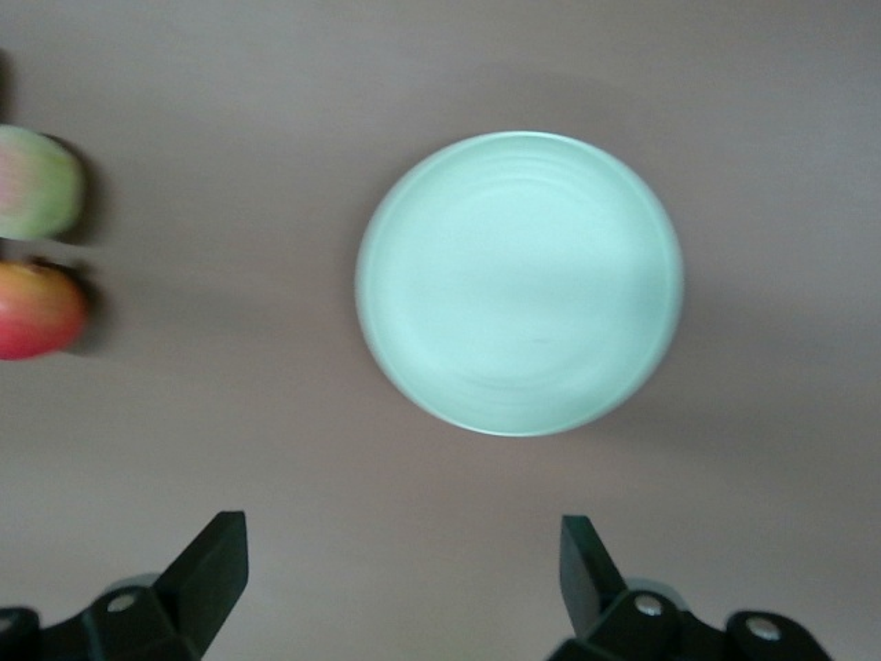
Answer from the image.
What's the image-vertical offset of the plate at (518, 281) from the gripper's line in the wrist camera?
up by 3 inches

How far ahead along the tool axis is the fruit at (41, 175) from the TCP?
about 9 inches

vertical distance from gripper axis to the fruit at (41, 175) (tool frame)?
up by 6 inches

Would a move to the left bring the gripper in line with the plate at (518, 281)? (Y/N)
N

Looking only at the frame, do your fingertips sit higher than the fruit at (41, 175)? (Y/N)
N

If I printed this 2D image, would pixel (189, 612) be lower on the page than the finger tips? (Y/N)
Y

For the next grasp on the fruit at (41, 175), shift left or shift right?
left

